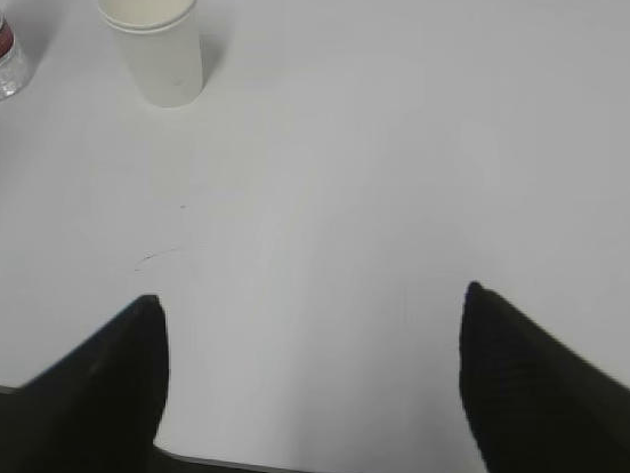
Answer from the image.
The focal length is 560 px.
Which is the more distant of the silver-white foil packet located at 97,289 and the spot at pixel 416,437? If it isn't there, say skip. skip
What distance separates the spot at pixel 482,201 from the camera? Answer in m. About 0.408 m from the camera.
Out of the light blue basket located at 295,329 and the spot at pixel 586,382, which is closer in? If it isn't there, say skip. skip
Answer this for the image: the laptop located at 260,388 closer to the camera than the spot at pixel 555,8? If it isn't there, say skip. skip
